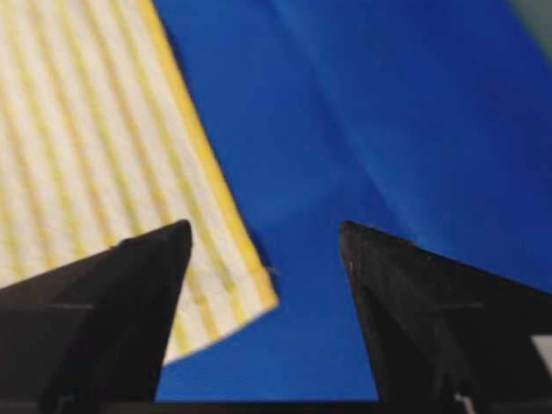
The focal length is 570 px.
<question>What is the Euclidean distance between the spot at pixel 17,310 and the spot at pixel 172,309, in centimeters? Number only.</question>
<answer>5.0</answer>
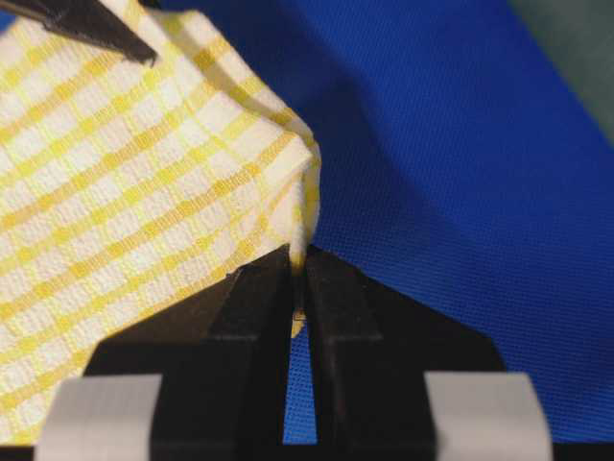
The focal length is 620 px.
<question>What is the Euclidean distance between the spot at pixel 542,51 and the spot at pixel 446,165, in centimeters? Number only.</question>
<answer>5.8</answer>
